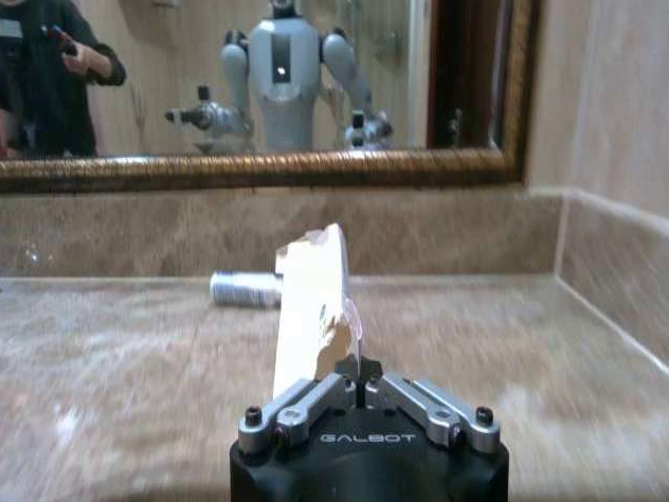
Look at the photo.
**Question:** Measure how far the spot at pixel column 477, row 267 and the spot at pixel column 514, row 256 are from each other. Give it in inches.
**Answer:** 2.7 in.

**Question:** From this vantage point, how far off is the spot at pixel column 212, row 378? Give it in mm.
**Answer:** 417 mm.

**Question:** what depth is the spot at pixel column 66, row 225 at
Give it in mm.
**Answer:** 671 mm.

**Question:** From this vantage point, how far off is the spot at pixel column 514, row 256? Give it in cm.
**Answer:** 63.2 cm.

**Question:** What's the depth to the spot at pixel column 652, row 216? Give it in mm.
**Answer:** 439 mm.

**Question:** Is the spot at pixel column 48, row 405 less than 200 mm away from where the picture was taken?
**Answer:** No.

